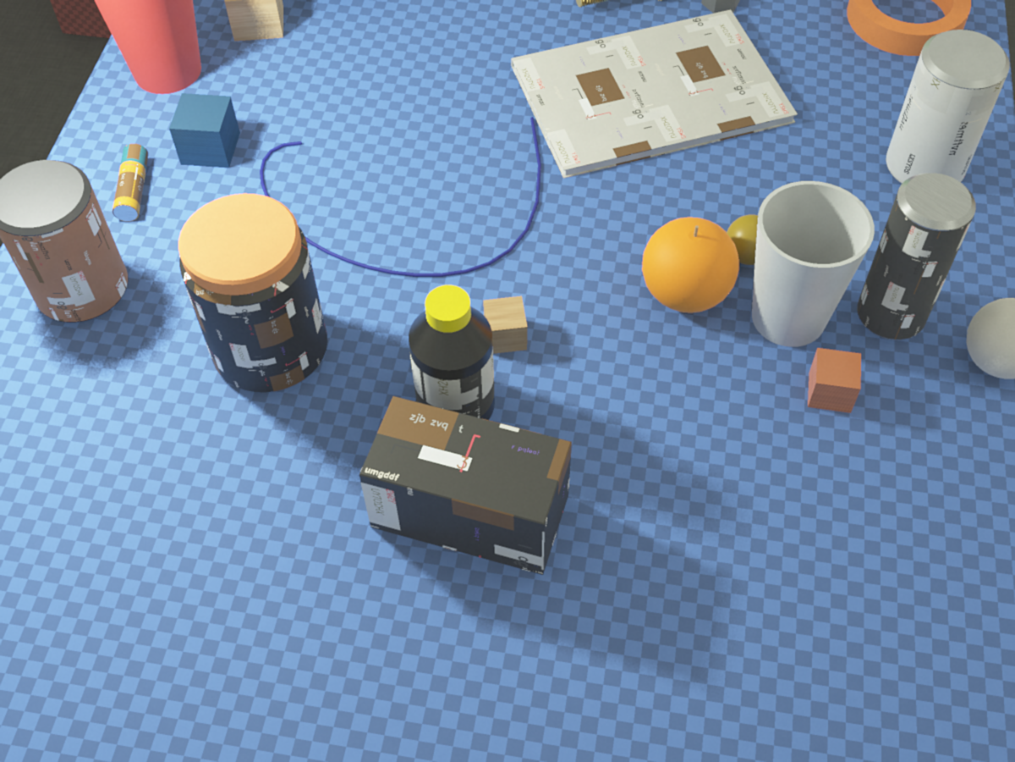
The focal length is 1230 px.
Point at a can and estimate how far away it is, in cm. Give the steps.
Location: (60, 240)
Endpoints: (26, 163), (90, 319)
Apparent span = √((90 - 26)² + (319 - 163)²) = 169 px
Real span ≈ 12.5 cm
Depth = focal length × real span / apparent span = 1230 × 12.5 / 169 = 91.0 cm
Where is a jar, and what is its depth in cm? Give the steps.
Location: (253, 291)
Endpoints: (228, 195), (276, 390)
Apparent span = √((276 - 228)² + (390 - 195)²) = 201 px
Real span ≈ 14.8 cm
Depth = focal length × real span / apparent span = 1230 × 14.8 / 201 = 90.6 cm
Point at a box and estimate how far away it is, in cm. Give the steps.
Location: (467, 483)
Endpoints: (367, 455), (563, 510)
Apparent span = √((563 - 367)² + (510 - 455)²) = 204 px
Real span ≈ 13.6 cm
Depth = focal length × real span / apparent span = 1230 × 13.6 / 204 = 82.0 cm
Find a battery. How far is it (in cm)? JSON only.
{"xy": [130, 182], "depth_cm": 101.9}
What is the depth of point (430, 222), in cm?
101.7
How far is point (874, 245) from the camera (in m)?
1.00
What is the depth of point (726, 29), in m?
1.13
